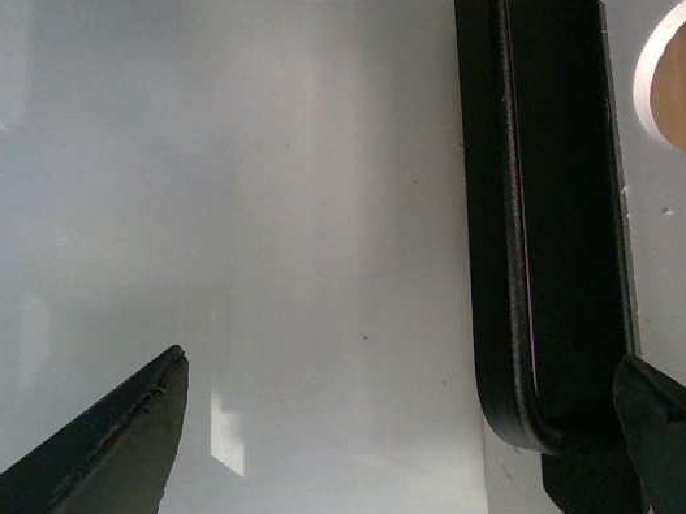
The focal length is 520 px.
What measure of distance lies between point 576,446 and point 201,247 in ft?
0.61

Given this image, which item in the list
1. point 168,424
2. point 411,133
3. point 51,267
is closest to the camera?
point 168,424

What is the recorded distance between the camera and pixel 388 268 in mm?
305

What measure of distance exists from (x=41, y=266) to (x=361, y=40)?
21.7 cm

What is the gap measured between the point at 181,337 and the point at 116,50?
0.14 meters

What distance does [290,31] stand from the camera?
293 millimetres

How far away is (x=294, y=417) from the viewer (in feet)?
0.87

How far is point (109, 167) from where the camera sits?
235 mm

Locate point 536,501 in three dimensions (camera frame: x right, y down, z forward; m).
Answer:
(0.057, 0.072, 0.150)

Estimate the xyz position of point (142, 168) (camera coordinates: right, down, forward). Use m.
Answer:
(-0.093, -0.041, 0.242)

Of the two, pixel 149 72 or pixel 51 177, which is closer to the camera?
pixel 51 177

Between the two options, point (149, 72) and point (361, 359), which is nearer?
point (149, 72)

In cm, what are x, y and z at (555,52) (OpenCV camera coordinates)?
(5.8, -5.6, 14.0)

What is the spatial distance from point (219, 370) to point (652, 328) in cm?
18.7

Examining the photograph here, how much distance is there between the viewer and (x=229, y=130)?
0.27m

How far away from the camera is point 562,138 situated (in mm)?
139

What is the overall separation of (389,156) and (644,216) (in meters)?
0.20

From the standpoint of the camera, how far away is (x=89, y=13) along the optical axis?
24.1 centimetres

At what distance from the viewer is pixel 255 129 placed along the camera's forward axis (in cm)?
27.4

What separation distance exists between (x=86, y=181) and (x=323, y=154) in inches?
4.81

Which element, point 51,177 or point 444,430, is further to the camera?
point 444,430

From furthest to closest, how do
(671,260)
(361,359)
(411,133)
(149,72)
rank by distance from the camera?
(411,133) > (361,359) > (149,72) > (671,260)

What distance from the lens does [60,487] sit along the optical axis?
0.07 metres
